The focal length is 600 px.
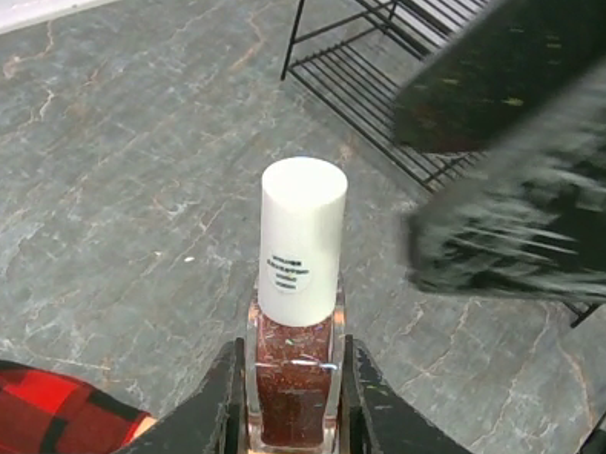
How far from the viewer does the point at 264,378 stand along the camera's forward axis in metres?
0.117

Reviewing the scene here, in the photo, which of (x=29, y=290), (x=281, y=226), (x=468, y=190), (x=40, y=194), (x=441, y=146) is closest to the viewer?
(x=468, y=190)

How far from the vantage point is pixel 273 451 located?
127mm

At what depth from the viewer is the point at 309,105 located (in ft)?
2.310

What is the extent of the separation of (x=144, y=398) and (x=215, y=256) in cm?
14.6

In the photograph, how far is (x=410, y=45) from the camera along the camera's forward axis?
0.826m

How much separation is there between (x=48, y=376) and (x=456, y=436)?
32.1 cm

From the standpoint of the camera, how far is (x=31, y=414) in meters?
0.372

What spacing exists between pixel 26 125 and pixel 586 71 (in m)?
0.578

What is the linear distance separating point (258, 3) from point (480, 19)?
0.745 meters

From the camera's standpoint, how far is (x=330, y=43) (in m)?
0.787

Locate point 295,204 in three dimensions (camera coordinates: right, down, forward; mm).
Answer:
(-1, -4, 103)

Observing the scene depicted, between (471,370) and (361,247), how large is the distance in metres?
0.155

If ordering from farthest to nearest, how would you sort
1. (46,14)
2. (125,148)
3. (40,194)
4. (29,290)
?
(46,14) > (125,148) > (40,194) > (29,290)

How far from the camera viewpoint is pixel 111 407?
1.286 feet

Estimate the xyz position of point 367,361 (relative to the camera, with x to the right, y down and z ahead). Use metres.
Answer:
(0.015, 0.032, 0.139)

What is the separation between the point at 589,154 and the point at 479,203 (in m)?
0.014

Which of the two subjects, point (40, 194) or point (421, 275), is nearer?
point (421, 275)

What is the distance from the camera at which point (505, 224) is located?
0.268 feet

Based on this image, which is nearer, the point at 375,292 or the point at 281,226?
the point at 281,226

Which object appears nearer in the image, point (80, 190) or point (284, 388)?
point (284, 388)

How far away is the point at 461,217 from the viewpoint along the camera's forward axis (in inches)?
3.21

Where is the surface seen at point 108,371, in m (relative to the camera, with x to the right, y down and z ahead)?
(-0.150, 0.112, 0.454)
